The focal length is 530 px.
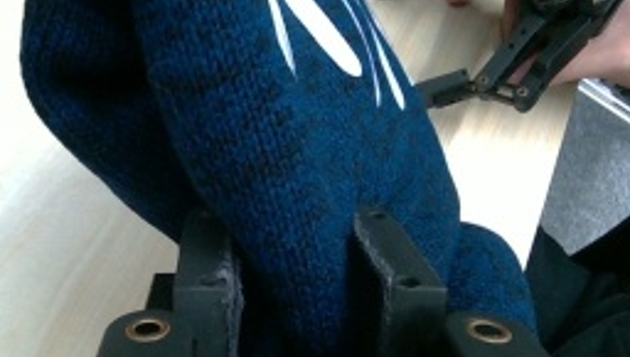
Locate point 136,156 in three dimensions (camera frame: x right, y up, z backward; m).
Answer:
(-0.037, 0.005, -0.106)

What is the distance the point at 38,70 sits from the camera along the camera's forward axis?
94 millimetres

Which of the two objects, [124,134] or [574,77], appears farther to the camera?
[574,77]

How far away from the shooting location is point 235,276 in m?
0.09

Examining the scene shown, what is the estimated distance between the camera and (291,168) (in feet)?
0.28

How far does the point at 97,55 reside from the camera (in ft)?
0.30

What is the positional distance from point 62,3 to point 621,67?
0.35m

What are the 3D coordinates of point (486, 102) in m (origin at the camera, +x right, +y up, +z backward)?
(0.114, 0.051, -0.387)

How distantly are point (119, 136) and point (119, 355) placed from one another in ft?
0.17

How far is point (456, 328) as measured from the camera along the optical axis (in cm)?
7.6

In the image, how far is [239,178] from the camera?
3.35 inches

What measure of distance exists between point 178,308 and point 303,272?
0.87 inches

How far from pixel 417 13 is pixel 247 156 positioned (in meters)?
0.34

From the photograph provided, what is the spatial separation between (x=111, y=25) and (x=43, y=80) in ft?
0.06

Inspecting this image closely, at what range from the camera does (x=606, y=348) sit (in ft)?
1.36

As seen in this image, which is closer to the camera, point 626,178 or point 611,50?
point 611,50

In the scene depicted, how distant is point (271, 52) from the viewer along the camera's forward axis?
87 millimetres

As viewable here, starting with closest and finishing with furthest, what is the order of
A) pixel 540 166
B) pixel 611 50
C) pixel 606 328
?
1. pixel 611 50
2. pixel 540 166
3. pixel 606 328

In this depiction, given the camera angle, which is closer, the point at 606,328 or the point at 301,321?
the point at 301,321

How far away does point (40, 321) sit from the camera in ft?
0.77

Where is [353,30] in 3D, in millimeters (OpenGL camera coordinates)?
(10, 40, -151)

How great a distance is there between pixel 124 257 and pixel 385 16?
0.793 feet

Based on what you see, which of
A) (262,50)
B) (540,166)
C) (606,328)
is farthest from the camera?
(606,328)
